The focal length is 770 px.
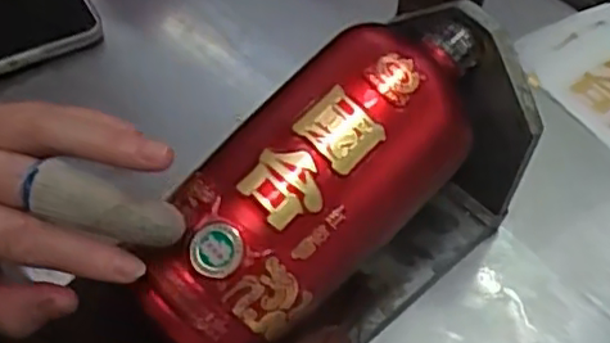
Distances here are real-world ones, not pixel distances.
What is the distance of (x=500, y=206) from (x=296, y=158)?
15.7 centimetres

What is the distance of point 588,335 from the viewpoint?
0.402 m

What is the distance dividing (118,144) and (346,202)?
0.093 m

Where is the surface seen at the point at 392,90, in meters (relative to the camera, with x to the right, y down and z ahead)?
(0.036, -0.033, 0.317)

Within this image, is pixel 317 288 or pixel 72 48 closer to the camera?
pixel 317 288

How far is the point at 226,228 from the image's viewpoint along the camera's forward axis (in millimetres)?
311

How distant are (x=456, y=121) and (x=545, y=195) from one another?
12.2cm

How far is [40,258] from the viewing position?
0.949 ft

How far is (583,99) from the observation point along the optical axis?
48.7 centimetres

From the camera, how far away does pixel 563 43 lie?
1.708ft

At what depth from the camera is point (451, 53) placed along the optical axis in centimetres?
35.4

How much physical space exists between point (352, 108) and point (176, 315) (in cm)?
11.0

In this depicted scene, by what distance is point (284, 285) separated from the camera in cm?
31.4

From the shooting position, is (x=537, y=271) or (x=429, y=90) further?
(x=537, y=271)

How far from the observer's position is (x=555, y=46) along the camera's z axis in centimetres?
52.1

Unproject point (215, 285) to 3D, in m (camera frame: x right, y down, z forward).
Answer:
(-0.036, 0.046, 0.308)

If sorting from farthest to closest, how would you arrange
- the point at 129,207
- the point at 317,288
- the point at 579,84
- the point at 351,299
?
the point at 579,84 > the point at 351,299 > the point at 317,288 > the point at 129,207

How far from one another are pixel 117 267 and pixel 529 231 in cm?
24.1

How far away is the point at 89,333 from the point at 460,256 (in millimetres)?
200

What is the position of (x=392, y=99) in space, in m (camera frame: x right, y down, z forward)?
(0.036, -0.030, 0.318)

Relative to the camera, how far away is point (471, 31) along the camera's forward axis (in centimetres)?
35.2

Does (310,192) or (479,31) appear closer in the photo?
(310,192)

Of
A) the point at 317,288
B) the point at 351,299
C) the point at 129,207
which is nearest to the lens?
the point at 129,207
